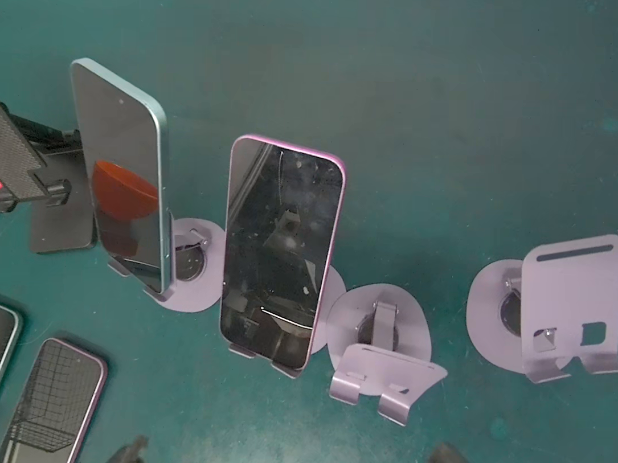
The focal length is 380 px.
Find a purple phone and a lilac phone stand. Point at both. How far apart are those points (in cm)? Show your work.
Purple phone: at (287, 182), depth ≈ 22.1 cm
Lilac phone stand: at (553, 296), depth ≈ 23.4 cm
Offset across the image ≈ 17.3 cm
Depth offset = 23.4 - 22.1 = 1.3 cm
Straight-line distance = sqrt(offset across the image^2 + depth offset^2) = sqrt(17.3^2 + 1.3^2) = 17.3 cm
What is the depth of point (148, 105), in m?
0.198
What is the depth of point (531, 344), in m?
0.246
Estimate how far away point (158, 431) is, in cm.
33.5
